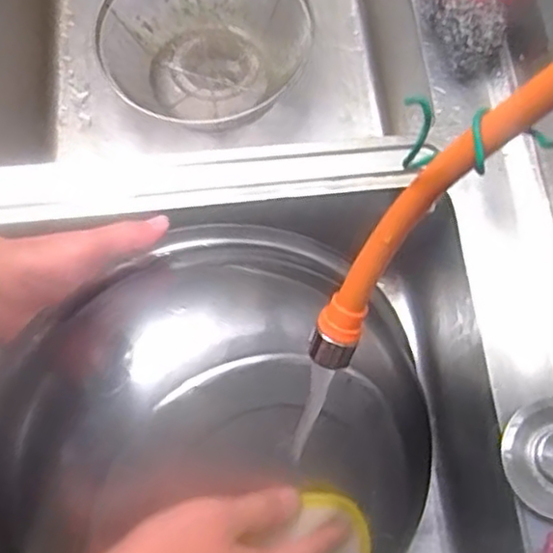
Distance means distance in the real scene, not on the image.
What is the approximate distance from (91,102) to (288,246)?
0.413 m

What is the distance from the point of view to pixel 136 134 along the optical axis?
2.739ft

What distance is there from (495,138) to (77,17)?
78.6 centimetres

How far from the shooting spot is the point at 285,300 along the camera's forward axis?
0.516m

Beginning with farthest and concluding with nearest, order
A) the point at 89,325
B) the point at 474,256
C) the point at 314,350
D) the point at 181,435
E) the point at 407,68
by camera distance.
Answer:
the point at 407,68 → the point at 474,256 → the point at 89,325 → the point at 181,435 → the point at 314,350

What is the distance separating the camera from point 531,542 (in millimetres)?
483

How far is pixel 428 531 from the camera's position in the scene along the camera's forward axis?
68.2cm

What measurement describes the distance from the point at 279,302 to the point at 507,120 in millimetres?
284

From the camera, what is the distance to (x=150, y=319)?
0.527 meters

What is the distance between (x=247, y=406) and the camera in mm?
474

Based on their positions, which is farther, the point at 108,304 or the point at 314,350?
the point at 108,304

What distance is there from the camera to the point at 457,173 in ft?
0.924

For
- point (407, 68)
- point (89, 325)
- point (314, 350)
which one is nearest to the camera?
point (314, 350)

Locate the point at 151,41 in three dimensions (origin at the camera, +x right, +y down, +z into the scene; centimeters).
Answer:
(-15.3, -28.7, 84.5)

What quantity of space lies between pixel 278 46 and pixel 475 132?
2.049 feet

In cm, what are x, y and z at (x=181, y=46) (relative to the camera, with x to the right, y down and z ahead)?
(-12.0, -29.2, 87.6)

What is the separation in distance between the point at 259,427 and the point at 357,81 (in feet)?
1.691

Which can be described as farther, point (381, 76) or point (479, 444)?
point (381, 76)

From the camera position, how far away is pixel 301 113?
84.3 centimetres

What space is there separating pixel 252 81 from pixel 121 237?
0.428 metres

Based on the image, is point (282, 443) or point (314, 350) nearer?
point (314, 350)

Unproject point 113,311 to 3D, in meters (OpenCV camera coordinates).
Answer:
(-0.121, 0.025, 0.524)

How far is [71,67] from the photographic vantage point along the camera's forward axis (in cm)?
86.8
